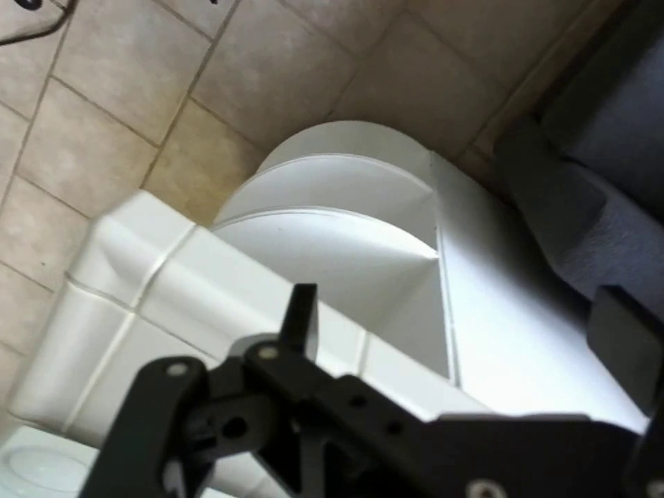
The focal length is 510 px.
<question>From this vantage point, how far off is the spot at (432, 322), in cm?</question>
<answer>Close to 56.4 cm.</answer>
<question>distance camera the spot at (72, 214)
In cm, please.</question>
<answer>It's 143.4 cm away.</answer>
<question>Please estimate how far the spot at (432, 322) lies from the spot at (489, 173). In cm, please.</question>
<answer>Approximately 71.9 cm.</answer>
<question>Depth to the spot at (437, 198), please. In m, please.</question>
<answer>Its depth is about 0.838 m.</answer>
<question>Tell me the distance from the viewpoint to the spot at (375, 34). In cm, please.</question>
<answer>I'd say 109.4 cm.</answer>
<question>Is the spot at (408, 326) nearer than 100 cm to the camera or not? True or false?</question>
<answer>True</answer>
